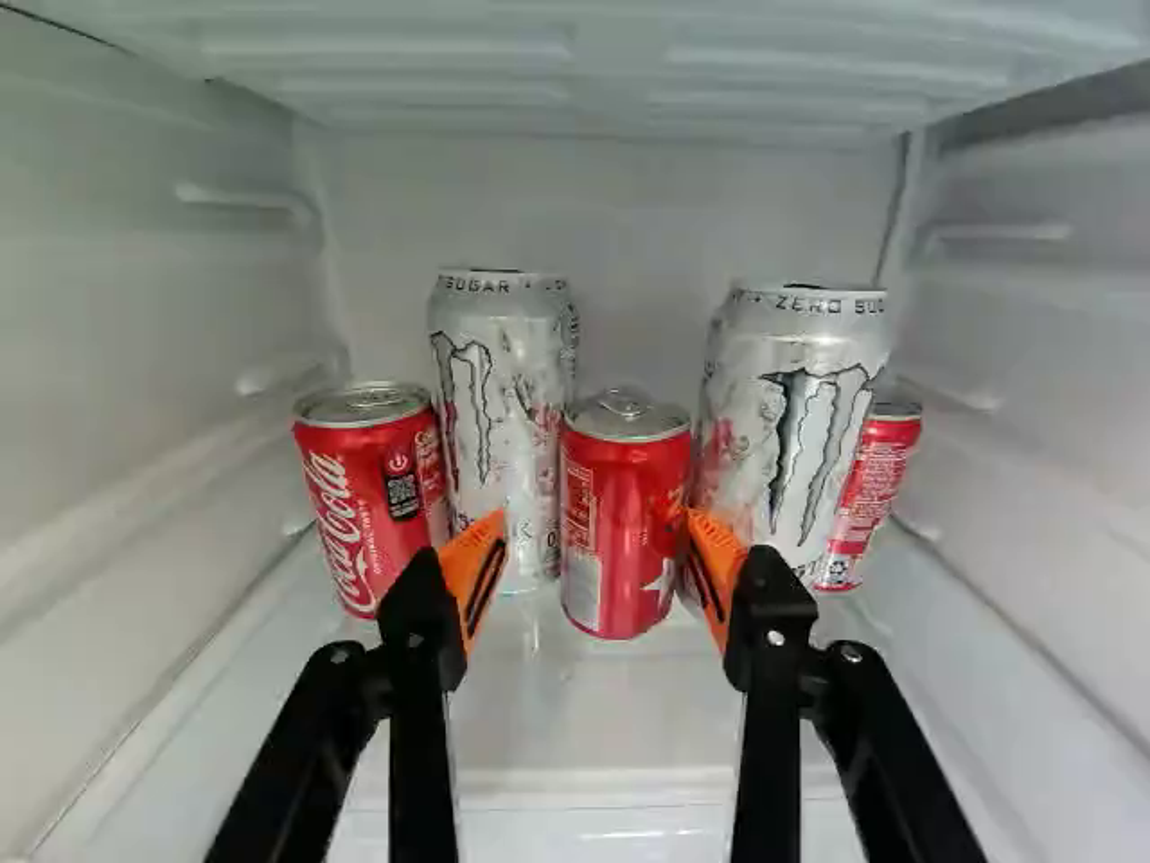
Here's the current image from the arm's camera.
Question: Pushing the fridge at pixel (245, 184) leftward: does that bring it nearer the image centre?
Answer: no

Question: Would the test x > width / 2 evaluate to true for the fridge at pixel (245, 184)?
Answer: no

